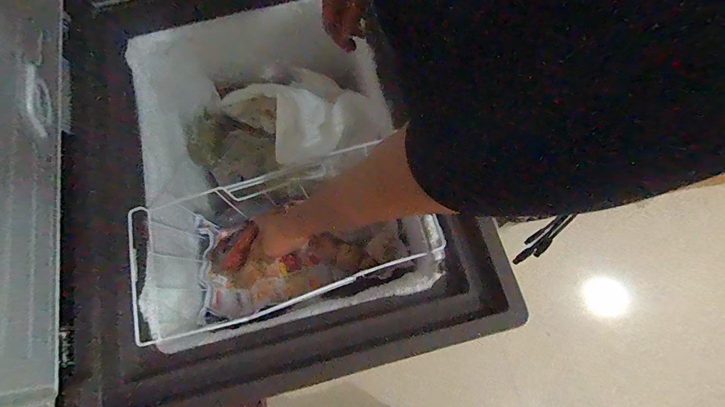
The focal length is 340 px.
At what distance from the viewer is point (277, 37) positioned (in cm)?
66.5

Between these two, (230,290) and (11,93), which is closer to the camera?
(11,93)

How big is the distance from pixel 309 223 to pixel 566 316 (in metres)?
0.97

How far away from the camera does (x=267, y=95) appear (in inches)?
27.97

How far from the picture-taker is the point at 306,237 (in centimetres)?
61.1

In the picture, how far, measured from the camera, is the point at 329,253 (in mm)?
623

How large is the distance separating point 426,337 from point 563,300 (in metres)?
1.01

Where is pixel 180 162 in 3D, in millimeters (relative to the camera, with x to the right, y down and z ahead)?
(-348, -78, 646)

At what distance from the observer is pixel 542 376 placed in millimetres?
1063

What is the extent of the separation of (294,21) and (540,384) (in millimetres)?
1199

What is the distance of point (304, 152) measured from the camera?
568 mm

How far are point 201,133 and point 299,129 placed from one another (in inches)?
9.42

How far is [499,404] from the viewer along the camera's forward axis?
1067 mm

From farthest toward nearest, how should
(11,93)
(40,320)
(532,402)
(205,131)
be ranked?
(532,402), (205,131), (11,93), (40,320)

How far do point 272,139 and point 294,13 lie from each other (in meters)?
0.25

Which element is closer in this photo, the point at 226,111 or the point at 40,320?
the point at 40,320

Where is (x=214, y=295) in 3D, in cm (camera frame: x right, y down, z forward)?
(-26.3, 16.4, 60.2)

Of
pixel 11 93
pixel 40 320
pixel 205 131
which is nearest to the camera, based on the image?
pixel 40 320

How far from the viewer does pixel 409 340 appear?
395 mm

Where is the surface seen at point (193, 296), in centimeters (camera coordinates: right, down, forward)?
(-27.2, 15.0, 54.6)

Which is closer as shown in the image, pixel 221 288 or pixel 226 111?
pixel 221 288

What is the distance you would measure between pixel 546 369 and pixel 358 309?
3.184ft

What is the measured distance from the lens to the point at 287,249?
0.61 meters
